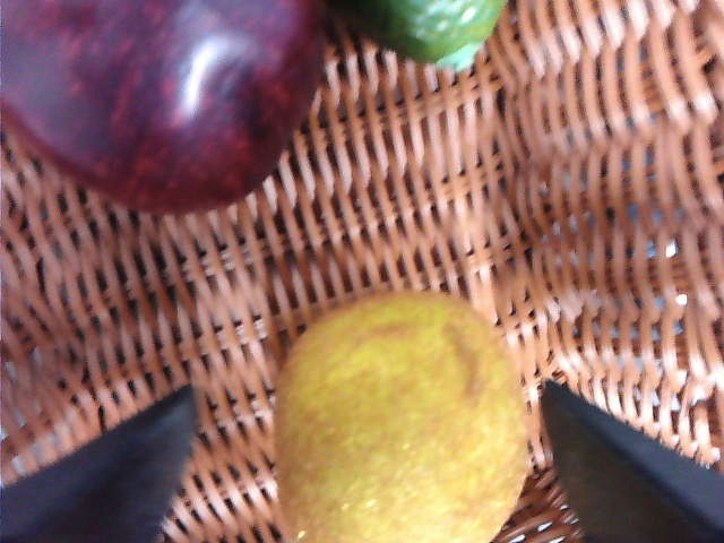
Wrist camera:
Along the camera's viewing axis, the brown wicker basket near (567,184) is 13.3 centimetres out.
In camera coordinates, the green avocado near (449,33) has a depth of 10.6 centimetres.
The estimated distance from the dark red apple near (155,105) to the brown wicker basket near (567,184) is 9.9 centimetres.
